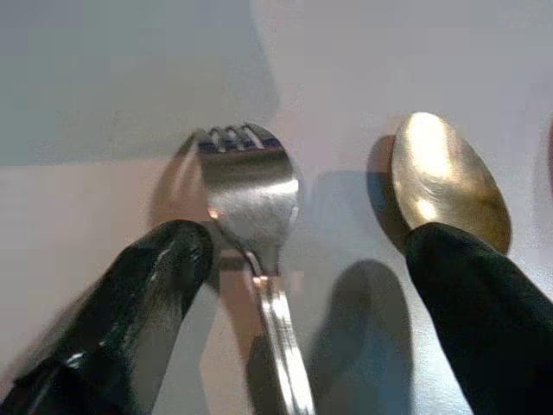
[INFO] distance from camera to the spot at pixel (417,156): 13.5 centimeters
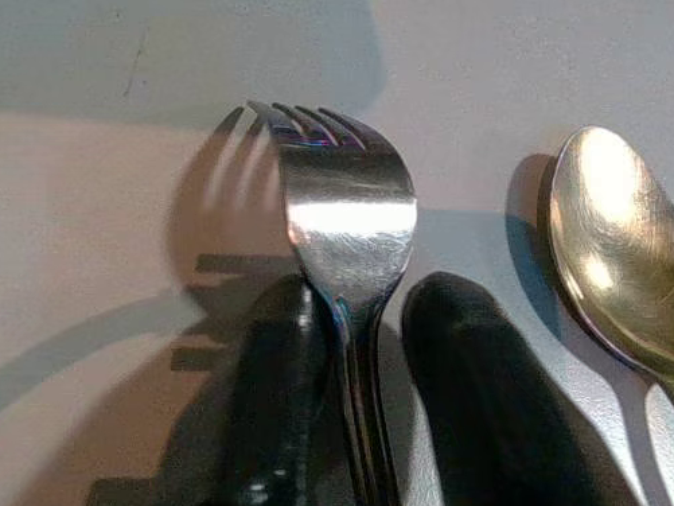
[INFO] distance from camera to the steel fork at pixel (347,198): 10.4 centimeters
